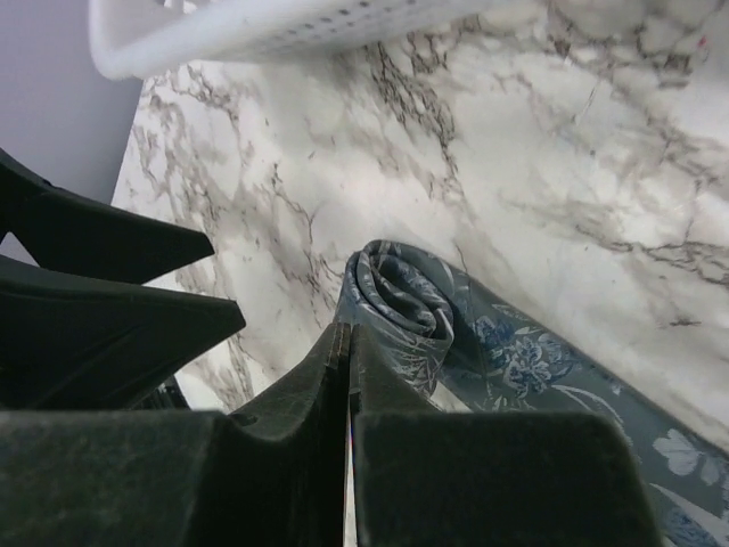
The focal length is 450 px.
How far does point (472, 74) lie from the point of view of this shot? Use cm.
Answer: I'd say 20.1 centimeters.
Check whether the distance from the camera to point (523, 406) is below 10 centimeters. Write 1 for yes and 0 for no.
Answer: 0
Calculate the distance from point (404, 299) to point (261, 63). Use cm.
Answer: The distance is about 21.8 centimeters.
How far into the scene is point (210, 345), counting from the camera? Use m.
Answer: 0.182 meters.
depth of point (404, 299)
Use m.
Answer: Approximately 0.186 meters.
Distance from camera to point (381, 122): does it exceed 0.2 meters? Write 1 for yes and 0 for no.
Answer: 1
